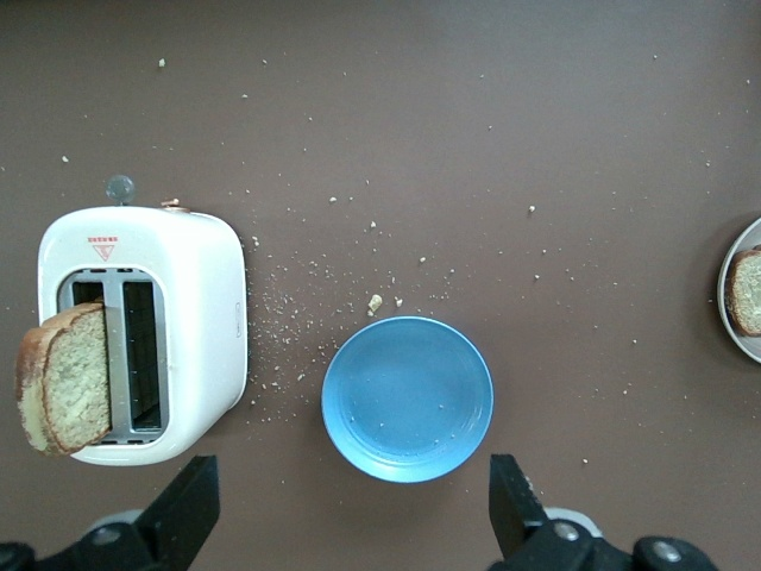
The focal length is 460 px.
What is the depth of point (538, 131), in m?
0.53
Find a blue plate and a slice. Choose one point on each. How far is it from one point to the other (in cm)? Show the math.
Blue plate: pixel (409, 399), depth ≈ 54.8 cm
Slice: pixel (65, 375), depth ≈ 33.9 cm
Difference in the image plane ≈ 27.4 cm
Depth difference = 54.8 - 33.9 = 20.9 cm
Straight-line distance = sqrt(difference in the image plane^2 + depth difference^2) = sqrt(27.4^2 + 20.9^2) = 34.5 cm
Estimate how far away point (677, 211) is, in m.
0.54
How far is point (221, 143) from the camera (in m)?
0.52
